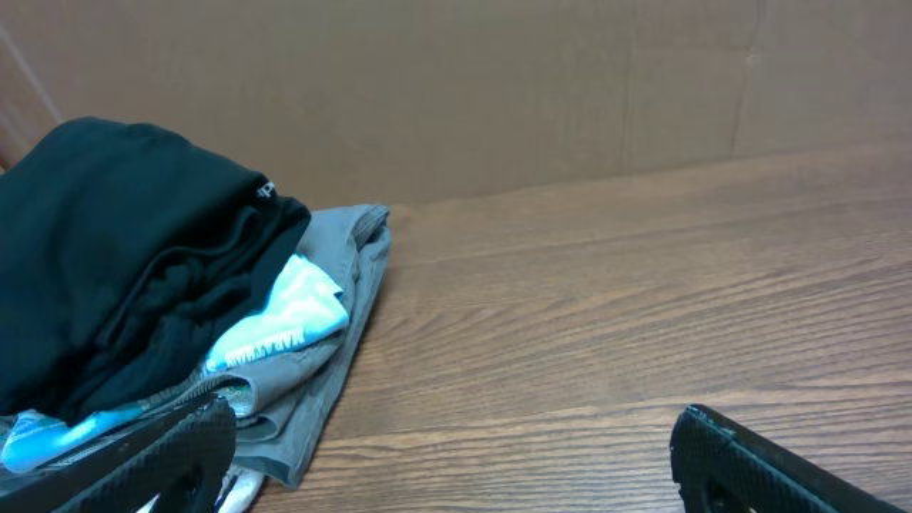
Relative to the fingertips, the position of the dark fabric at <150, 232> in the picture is higher.
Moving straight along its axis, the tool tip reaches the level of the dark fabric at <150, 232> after 6.9 in.
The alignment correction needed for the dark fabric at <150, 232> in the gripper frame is 7.0 in to the left and 1.3 in down.
